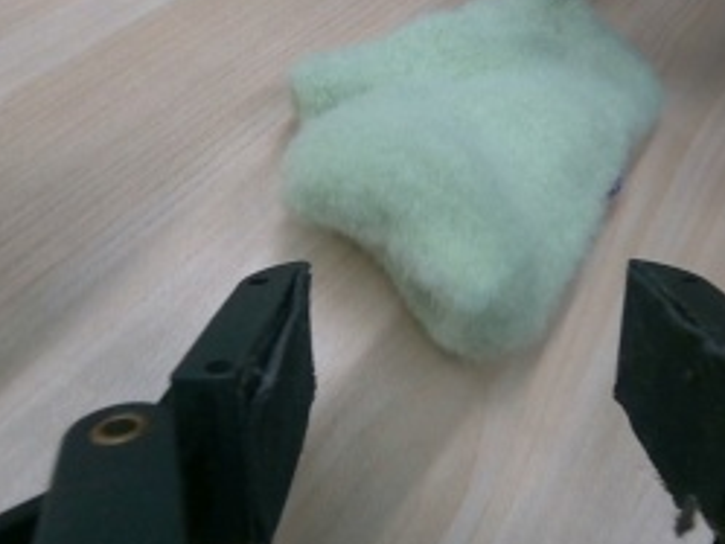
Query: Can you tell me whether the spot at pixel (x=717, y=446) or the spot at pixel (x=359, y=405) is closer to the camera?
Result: the spot at pixel (x=717, y=446)
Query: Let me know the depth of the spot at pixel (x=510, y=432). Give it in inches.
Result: 5.4 in
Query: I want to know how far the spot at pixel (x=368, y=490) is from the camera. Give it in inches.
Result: 5.0 in
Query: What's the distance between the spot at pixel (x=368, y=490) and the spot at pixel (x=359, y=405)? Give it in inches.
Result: 0.7 in
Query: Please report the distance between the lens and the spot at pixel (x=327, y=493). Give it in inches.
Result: 5.0 in
